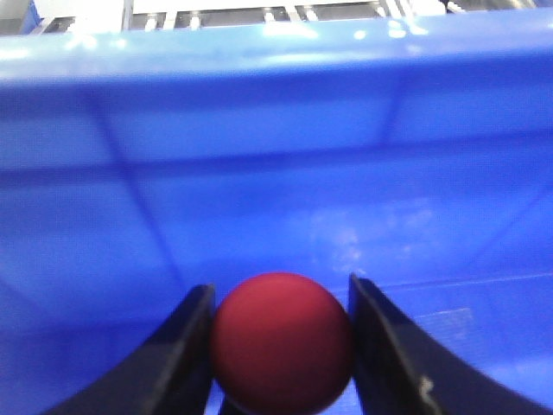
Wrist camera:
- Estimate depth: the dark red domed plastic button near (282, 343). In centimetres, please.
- 9.4 cm.
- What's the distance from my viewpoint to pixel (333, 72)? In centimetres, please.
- 10.0 cm.
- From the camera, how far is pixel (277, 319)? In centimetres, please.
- 9.7 cm.
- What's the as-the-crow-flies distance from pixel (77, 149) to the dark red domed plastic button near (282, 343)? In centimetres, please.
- 7.1 cm.
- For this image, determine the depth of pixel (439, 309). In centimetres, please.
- 23.1 cm.
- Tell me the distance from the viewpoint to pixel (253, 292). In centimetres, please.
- 10.1 cm.
